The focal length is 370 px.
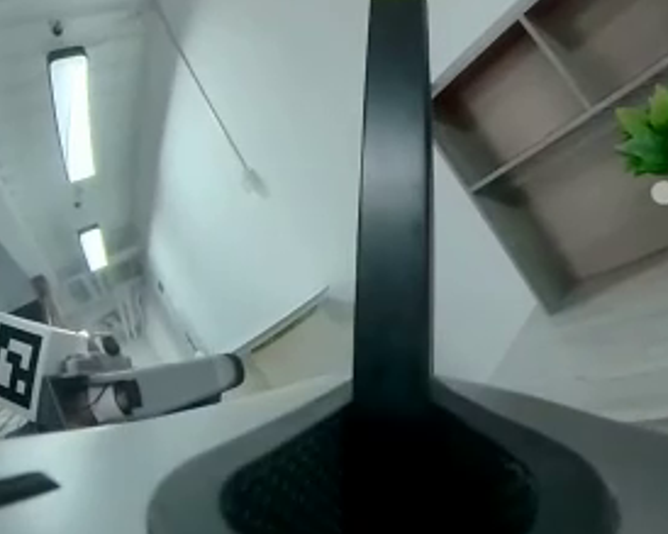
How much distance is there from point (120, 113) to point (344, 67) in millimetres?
2356

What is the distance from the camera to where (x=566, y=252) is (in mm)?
762

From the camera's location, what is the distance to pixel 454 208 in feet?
3.130

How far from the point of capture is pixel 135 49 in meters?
2.064

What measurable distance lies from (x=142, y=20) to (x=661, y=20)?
254.2 centimetres

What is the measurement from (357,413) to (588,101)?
640 mm

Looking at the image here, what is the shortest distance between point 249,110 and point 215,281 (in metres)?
1.641

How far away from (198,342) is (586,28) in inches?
190.24

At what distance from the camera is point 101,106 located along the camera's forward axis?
2363 millimetres

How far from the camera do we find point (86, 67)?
5.089 feet

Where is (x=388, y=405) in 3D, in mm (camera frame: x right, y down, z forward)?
(14, 38, 98)

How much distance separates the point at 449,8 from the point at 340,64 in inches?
16.20

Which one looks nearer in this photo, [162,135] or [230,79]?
[230,79]

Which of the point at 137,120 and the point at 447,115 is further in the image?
the point at 137,120

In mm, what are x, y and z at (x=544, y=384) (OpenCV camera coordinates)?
(348, 213, 562)

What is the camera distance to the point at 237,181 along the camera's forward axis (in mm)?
1848

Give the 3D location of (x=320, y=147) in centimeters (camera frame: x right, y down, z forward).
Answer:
(-5.5, -41.6, 125.7)

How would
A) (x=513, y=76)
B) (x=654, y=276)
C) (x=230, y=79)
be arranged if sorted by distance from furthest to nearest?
(x=230, y=79) → (x=513, y=76) → (x=654, y=276)

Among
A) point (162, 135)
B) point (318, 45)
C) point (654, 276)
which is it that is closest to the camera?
point (654, 276)

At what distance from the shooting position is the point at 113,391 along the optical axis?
0.836 feet

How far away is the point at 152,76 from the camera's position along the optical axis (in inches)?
85.89

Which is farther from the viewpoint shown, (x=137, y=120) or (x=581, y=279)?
(x=137, y=120)

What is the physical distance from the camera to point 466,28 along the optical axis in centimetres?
68.2
